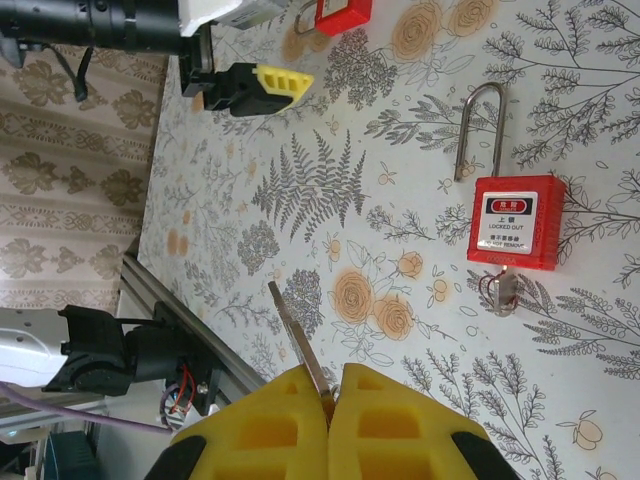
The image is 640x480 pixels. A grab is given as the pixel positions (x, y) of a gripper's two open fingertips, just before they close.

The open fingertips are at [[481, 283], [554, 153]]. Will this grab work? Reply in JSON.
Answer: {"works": true}

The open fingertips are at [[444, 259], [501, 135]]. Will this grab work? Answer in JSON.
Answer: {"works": false, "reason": "slips"}

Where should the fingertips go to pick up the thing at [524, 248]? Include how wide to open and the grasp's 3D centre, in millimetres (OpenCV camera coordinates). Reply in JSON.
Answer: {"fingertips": [[463, 242], [584, 254]], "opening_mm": 61, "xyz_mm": [102, 4, 204]}

